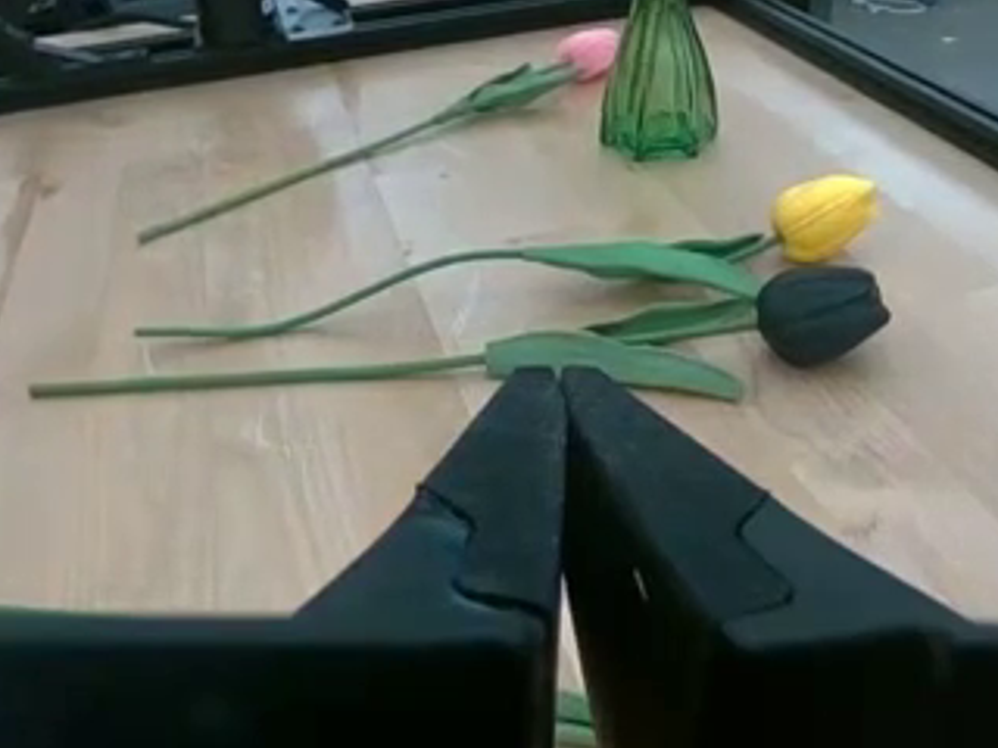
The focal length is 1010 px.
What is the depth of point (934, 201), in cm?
48.3
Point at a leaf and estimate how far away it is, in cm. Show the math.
Position in the image: (675, 375)
Endpoints: (487, 351), (732, 374)
Span in pixels = sqrt((732 - 487)^2 + (374 - 351)^2) = 246 px
Actual span ≈ 9.3 cm
Depth = focal length * actual span / span in pixels = 1010 * 9.3 / 246 = 38.2 cm
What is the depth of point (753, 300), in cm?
40.3
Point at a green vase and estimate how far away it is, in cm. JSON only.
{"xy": [662, 116], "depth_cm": 53.6}
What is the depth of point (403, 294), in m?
0.445
